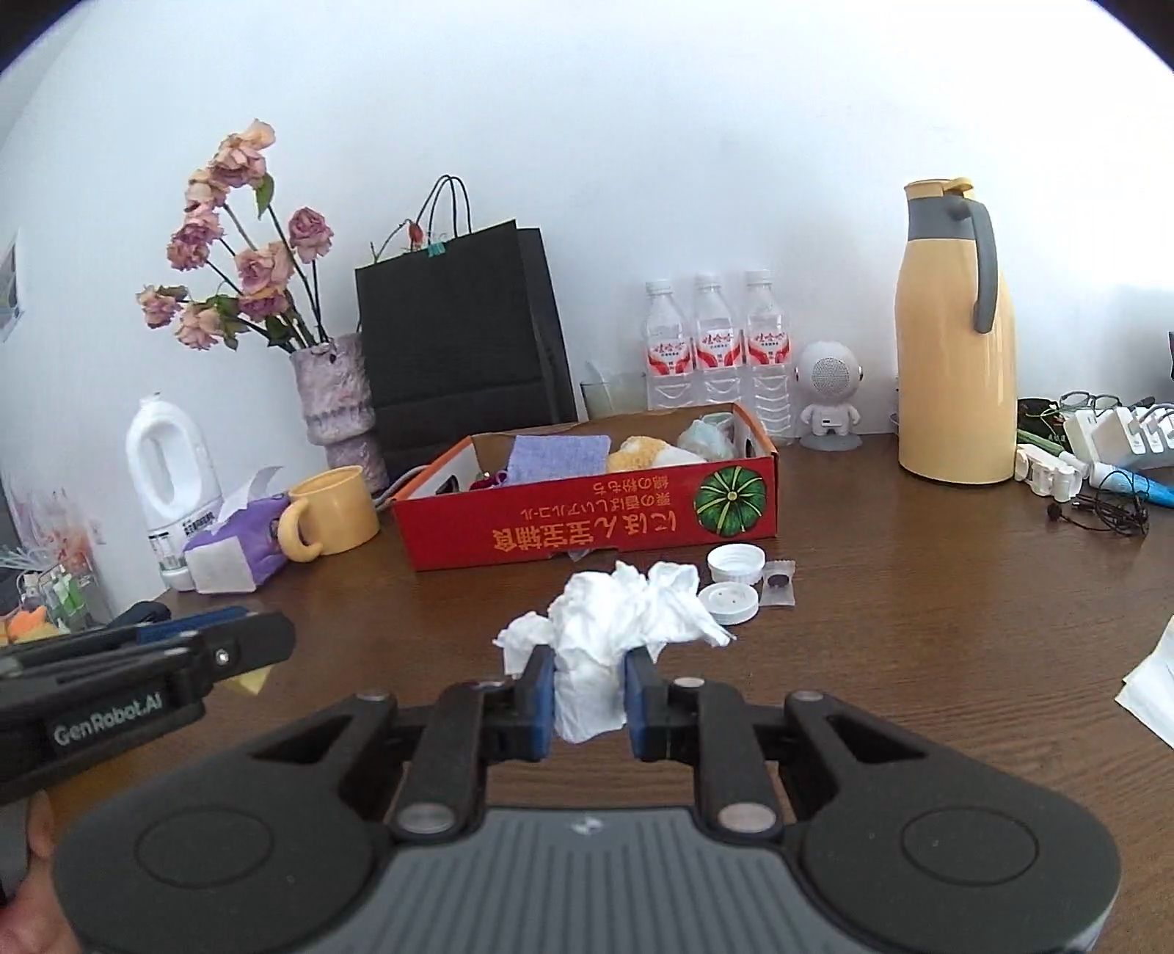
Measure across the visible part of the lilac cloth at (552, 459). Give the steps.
Real size ≈ 9.4 cm
Edges: (508, 459), (606, 459)
Size in the image = 606 - 508 = 98 px
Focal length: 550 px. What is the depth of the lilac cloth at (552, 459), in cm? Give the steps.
Depth = focal length * real size / size in the image = 550 * 9.4 / 98 = 52.8 cm
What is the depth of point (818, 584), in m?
0.358
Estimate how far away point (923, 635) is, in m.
0.281
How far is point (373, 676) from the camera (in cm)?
34.1
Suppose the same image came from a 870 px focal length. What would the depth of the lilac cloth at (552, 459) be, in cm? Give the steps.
Depth = focal length * real size / size in the image = 870 * 9.4 / 98 = 83.4 cm
